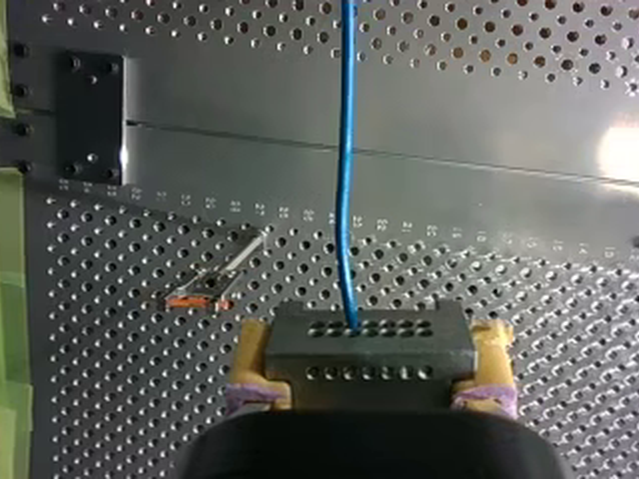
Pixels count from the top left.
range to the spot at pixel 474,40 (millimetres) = 440
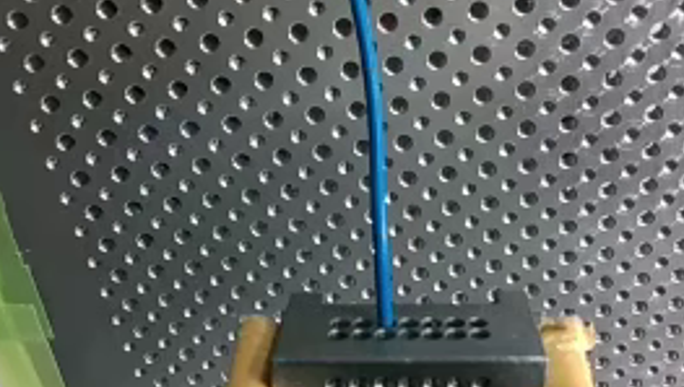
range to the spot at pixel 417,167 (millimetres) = 387
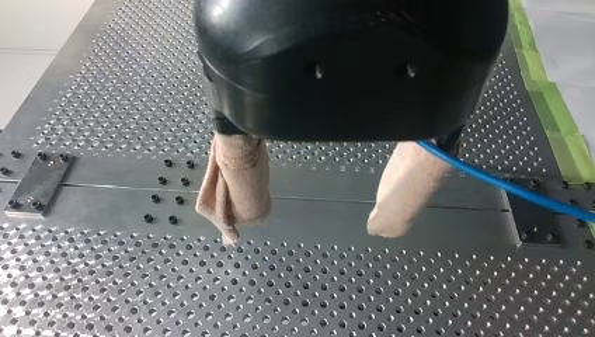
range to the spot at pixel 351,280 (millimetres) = 476
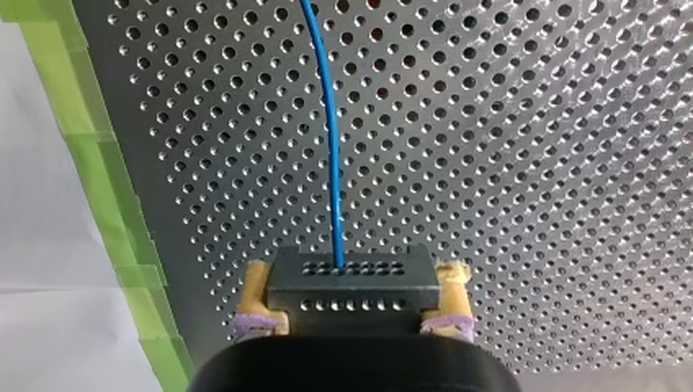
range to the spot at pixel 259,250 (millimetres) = 425
